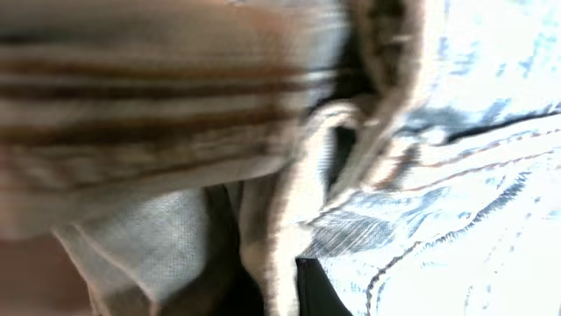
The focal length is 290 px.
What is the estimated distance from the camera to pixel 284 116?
0.277 ft

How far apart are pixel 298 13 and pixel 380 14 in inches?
1.25

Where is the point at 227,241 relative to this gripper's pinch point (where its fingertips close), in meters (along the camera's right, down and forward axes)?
(-0.014, -0.010, -0.014)

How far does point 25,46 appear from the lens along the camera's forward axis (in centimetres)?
6.4

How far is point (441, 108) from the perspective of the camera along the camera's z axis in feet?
0.375

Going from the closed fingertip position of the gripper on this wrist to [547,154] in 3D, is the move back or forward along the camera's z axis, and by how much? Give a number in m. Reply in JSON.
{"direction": "forward", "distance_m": 0.054}

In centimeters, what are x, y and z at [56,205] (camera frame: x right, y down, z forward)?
(-5.6, 1.2, 7.1)

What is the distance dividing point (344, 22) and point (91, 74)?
71 millimetres

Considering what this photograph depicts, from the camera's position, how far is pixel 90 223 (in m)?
0.075

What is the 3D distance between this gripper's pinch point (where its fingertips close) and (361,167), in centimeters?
4.3

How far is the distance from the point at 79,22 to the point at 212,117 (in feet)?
0.124

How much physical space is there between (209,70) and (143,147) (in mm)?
27

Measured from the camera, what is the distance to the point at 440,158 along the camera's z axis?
11.8cm

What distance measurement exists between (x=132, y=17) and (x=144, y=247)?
0.060m

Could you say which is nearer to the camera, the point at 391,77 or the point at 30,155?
the point at 30,155

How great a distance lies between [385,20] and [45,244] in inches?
5.13

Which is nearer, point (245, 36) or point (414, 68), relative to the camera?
point (245, 36)

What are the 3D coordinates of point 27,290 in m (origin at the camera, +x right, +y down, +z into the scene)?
(-0.080, 0.042, 0.089)

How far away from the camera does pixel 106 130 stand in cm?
7.0

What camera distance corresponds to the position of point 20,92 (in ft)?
0.208

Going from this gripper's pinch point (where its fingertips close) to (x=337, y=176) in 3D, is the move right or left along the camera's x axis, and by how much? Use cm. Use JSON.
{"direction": "right", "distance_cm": 2.0}

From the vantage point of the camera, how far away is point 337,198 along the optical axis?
0.333 ft

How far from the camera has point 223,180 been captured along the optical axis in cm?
8.3

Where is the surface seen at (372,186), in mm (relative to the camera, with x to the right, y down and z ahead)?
(34, 10, 107)
